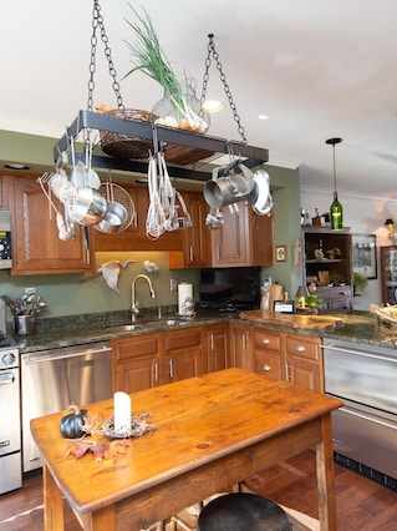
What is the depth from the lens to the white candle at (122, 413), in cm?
127.7
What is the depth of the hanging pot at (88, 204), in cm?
125.3
